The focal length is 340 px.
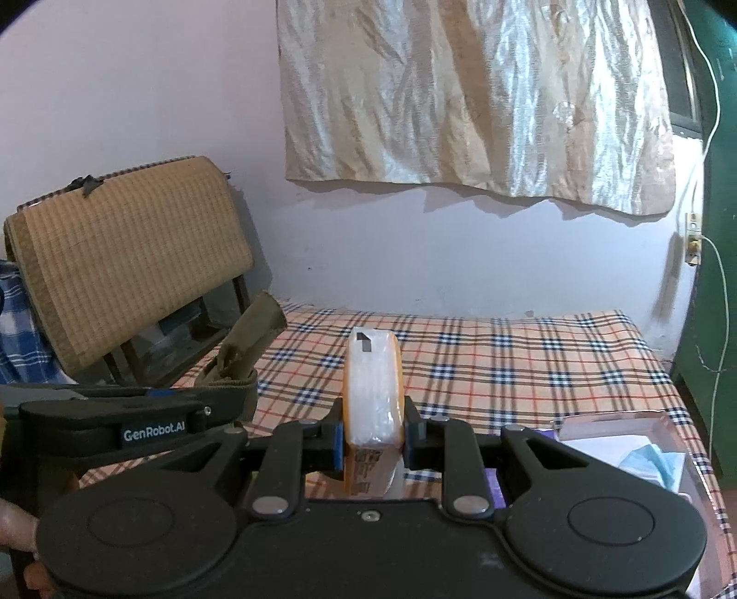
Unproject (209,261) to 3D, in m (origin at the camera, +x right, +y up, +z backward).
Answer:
(-0.505, 0.198, -0.988)

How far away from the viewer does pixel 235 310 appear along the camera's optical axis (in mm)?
1455

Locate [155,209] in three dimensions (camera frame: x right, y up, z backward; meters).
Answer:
(-0.621, 0.331, -0.816)

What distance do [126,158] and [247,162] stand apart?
81.7 cm

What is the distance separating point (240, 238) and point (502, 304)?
90.5cm

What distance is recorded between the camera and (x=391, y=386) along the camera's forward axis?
0.386ft

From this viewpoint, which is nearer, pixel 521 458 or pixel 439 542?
pixel 439 542

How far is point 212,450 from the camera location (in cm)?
7.9

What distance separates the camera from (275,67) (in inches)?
35.69

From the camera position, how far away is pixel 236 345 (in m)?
0.211

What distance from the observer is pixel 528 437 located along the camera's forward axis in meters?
0.082

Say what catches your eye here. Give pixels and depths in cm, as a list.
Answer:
- woven chair (129, 263): 76.1 cm
- orange tissue pack (374, 392): 11.6 cm
- blue mask (645, 454): 28.3 cm

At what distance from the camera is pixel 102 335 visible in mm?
702

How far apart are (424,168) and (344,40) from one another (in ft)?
1.640

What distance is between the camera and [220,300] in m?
1.464

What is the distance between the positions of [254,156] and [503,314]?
1.051 meters

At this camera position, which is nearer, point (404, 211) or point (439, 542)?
point (439, 542)
